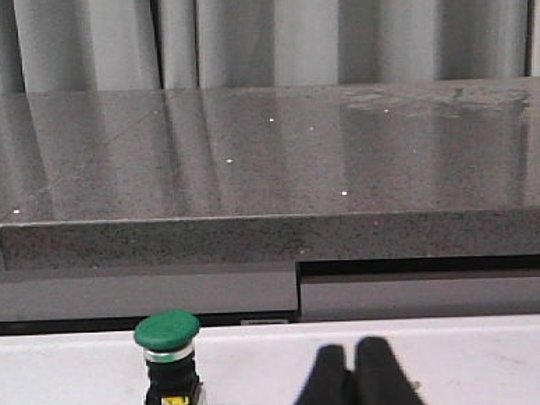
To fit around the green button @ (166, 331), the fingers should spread 0.038 m.
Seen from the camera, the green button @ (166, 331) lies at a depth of 0.408 m.
